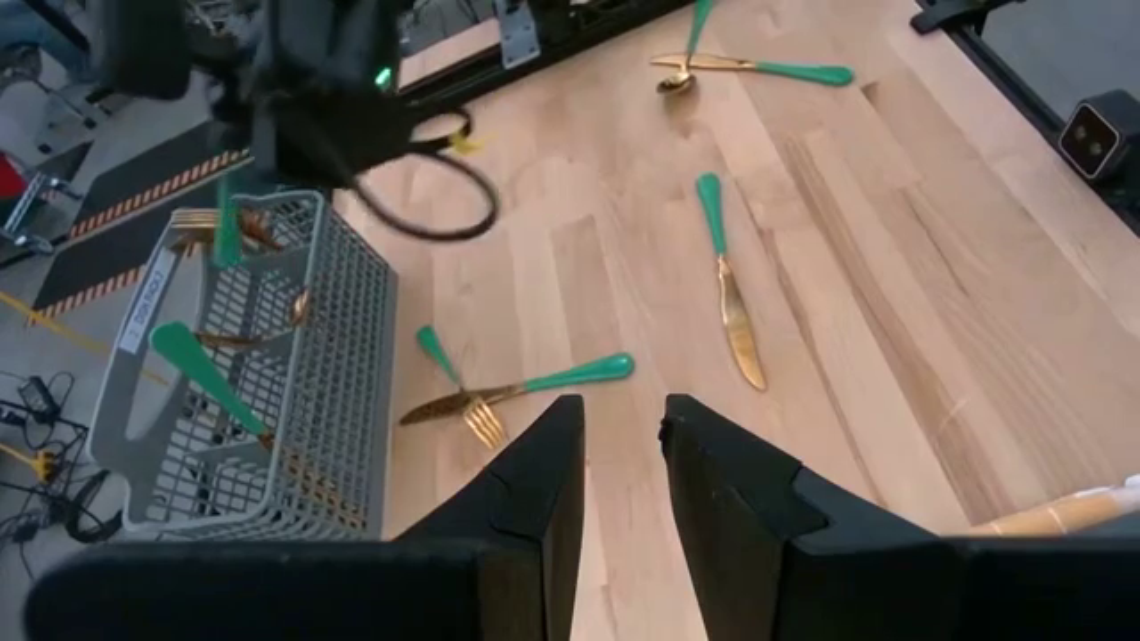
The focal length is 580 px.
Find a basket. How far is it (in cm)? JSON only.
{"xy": [223, 483], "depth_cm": 42.8}
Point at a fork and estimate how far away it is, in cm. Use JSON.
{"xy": [481, 419], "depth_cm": 51.0}
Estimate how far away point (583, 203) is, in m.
0.599
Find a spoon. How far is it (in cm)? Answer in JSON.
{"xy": [679, 82], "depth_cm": 62.8}
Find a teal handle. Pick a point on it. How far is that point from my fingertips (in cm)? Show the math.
Where the fingertips would meet: at (628, 428), depth: about 11.0 cm
Teal handle: at (175, 344), depth: about 35.2 cm
Forward = object depth - fingertip depth = 35.2 - 11.0 = 24.2 cm
Right of the fingertips: about -25.6 cm
Down from the fingertips: about -0.9 cm
Straight-line distance = sqrt(forward^2 + right^2 + down^2) = sqrt(24.2^2 + (-25.6)^2 + (-0.9)^2) = 35.2 cm
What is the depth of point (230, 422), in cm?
47.5
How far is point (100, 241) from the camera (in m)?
2.835
